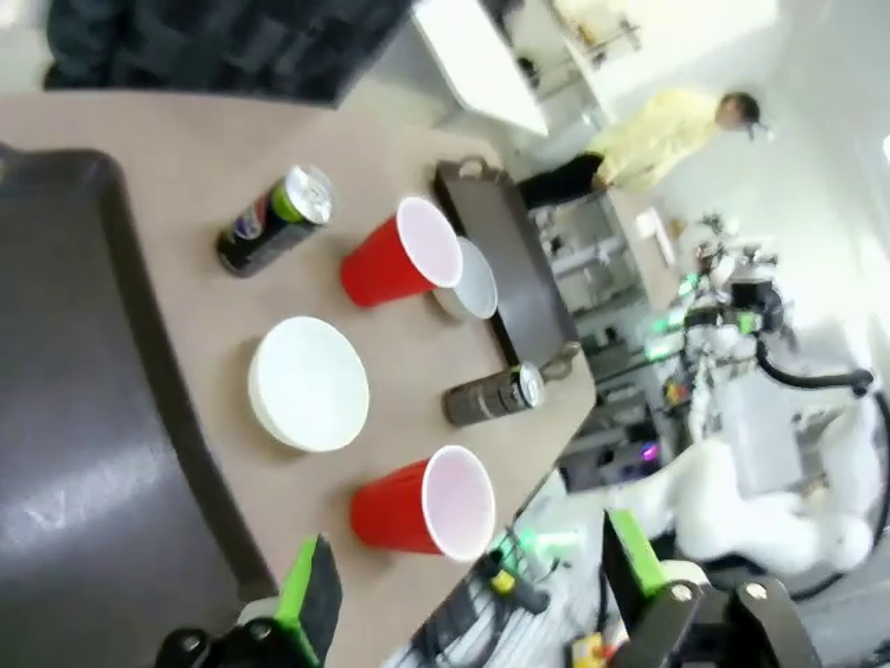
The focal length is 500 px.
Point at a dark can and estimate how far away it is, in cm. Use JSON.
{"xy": [295, 208], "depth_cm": 34.8}
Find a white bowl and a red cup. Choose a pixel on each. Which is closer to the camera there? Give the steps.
White bowl: at (308, 382), depth ≈ 39.2 cm
Red cup: at (409, 256), depth ≈ 45.9 cm
Depths: 39.2 < 45.9
Closer to the camera: white bowl
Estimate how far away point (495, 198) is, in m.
0.921
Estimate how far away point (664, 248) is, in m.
2.480
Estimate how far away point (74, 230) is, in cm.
30.1
